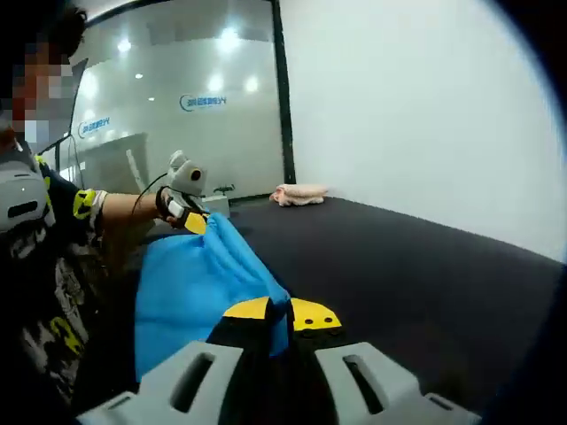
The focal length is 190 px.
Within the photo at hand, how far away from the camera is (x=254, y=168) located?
0.96 metres

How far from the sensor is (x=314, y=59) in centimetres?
62.3

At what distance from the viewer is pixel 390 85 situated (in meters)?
0.37

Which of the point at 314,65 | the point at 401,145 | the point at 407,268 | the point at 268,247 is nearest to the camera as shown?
the point at 407,268

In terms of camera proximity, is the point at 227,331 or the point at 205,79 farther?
the point at 205,79

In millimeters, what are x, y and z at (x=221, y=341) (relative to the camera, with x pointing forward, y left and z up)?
(62, 25, -55)

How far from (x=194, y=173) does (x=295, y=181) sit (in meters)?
0.71

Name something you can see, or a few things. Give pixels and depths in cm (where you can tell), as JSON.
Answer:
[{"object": "blue cloth", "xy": [190, 283]}, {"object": "pink cloth", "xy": [299, 194], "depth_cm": 63.3}, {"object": "black table", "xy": [425, 274], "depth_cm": 18.8}, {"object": "glass wall", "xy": [195, 115]}]

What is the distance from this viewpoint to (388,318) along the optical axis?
140mm

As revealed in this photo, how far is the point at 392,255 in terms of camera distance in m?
0.26

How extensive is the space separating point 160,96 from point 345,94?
0.86 metres

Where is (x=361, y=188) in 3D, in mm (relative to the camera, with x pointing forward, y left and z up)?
(600, -270, 83)

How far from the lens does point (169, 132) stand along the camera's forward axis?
0.73 metres

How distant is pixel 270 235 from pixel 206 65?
96.4 centimetres

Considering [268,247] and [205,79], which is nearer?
[268,247]

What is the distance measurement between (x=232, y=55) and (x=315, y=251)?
108.9 cm

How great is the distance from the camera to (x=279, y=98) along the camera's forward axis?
3.000 ft

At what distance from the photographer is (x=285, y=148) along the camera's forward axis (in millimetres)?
984
